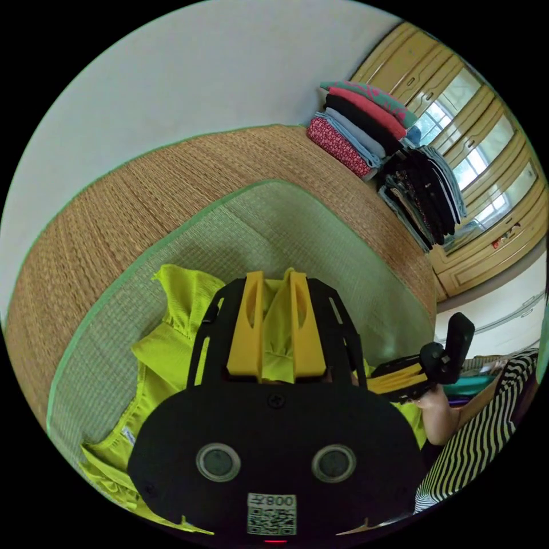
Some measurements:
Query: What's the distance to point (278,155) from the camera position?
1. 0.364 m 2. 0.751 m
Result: 1.
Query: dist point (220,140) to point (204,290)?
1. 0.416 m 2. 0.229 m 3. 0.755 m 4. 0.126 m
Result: 1.
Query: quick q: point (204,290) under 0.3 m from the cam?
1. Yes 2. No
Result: 1.
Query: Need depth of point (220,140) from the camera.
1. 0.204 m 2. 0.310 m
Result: 2.
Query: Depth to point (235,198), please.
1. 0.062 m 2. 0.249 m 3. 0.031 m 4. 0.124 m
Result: 2.
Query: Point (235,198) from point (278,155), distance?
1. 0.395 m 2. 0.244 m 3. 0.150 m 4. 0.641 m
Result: 2.
